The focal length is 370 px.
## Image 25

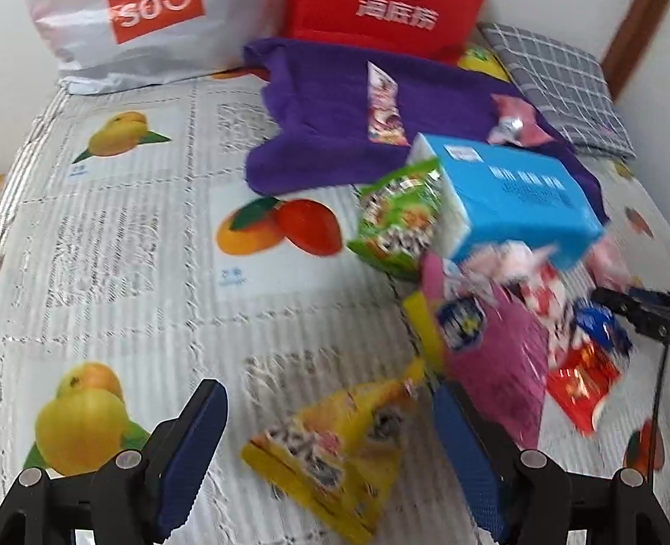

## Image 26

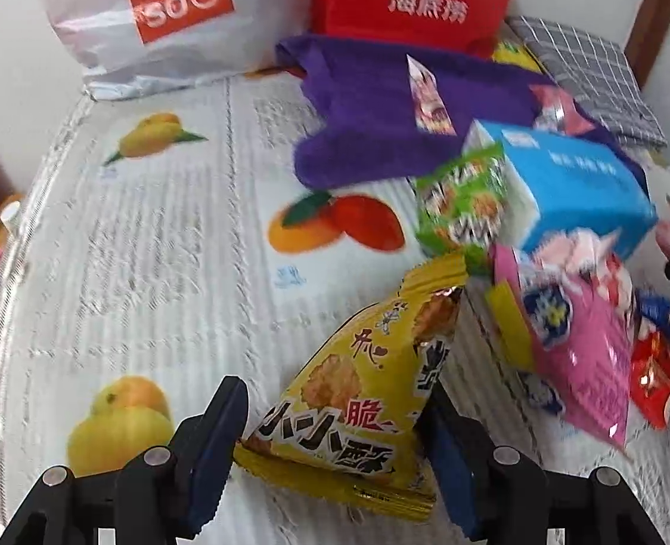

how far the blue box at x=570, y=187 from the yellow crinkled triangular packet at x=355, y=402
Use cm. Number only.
18.8
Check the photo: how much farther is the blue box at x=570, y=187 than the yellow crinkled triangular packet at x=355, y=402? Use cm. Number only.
9.5
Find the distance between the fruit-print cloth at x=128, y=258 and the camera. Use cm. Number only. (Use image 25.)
20.0
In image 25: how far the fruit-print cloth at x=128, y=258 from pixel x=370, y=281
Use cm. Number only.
15.2
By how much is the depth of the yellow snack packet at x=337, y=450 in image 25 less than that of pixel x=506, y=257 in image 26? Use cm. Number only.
5.7
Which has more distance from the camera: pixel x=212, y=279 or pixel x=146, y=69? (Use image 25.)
pixel x=146, y=69
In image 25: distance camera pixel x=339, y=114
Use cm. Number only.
32.8
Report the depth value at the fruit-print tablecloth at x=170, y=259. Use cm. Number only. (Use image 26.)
19.2
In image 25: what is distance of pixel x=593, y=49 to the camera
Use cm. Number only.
52.7
